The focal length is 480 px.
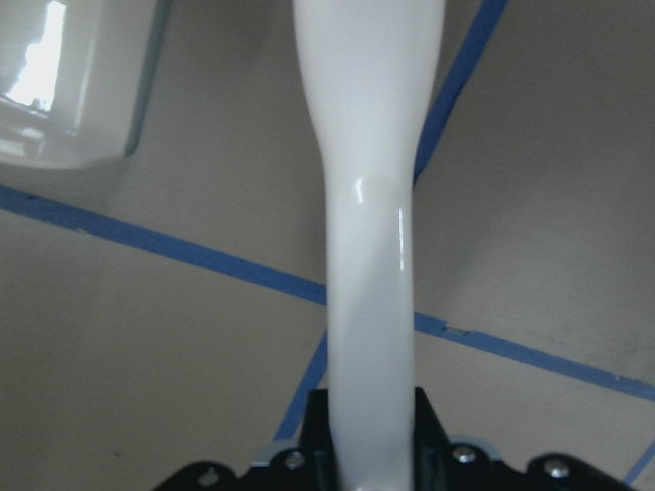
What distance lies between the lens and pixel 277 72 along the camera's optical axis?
18.3 cm

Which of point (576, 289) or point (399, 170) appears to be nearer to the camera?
point (399, 170)

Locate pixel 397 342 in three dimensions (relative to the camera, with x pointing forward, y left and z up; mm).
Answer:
(128, -19, -26)

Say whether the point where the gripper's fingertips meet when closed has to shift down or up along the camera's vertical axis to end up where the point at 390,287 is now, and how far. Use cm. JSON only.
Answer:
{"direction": "up", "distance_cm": 4.7}

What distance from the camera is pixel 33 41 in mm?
164

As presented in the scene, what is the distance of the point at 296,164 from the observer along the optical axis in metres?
0.198

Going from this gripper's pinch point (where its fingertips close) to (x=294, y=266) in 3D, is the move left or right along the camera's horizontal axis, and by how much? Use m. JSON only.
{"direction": "left", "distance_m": 0.028}

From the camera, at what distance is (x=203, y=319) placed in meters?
0.219

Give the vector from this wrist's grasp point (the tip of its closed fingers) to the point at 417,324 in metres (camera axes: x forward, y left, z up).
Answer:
(0.078, -0.032, 0.019)

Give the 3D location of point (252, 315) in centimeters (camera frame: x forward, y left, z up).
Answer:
(22.2, 3.6, -3.2)

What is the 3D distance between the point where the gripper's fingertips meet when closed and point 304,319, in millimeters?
75

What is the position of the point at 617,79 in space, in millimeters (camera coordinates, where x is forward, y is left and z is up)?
(206, -126, 73)

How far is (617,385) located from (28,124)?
328mm

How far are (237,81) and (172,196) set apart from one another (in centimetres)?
5.4

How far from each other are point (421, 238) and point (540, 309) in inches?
3.25

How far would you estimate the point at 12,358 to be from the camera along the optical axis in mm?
211

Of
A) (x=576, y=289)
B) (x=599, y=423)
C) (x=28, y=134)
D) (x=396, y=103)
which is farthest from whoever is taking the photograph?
(x=599, y=423)

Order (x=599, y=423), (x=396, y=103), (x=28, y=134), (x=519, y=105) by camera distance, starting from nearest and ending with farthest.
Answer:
(x=396, y=103) < (x=28, y=134) < (x=519, y=105) < (x=599, y=423)

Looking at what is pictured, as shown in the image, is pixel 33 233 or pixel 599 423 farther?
pixel 599 423

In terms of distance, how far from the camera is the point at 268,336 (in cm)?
22.8

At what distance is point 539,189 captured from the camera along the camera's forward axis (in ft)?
0.724

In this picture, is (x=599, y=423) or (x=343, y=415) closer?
(x=343, y=415)

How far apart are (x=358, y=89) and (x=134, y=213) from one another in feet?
0.381

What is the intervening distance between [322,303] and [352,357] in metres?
0.099

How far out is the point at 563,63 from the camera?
0.199 meters

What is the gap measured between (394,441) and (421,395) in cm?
2.5

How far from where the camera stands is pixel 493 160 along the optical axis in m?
0.211
